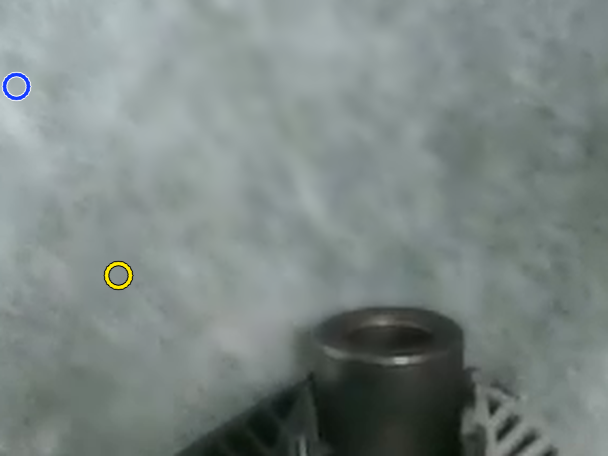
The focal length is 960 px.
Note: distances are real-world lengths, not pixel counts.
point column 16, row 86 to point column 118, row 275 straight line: 2.5 cm
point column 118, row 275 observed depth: 11.8 cm
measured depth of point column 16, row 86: 11.4 cm
